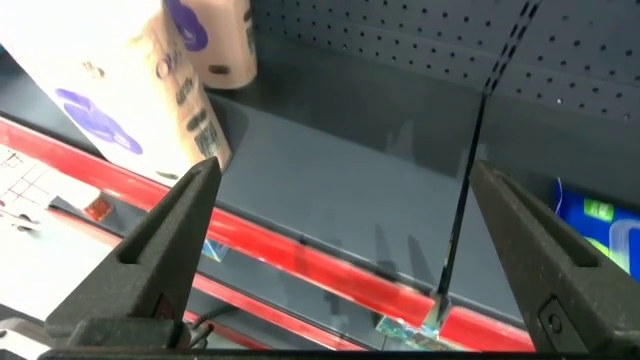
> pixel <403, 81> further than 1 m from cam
no
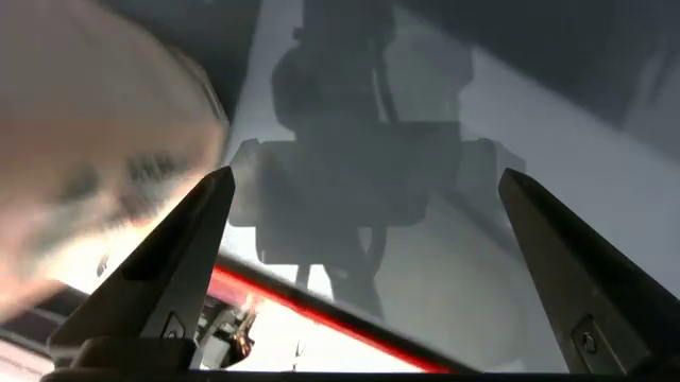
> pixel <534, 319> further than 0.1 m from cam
yes
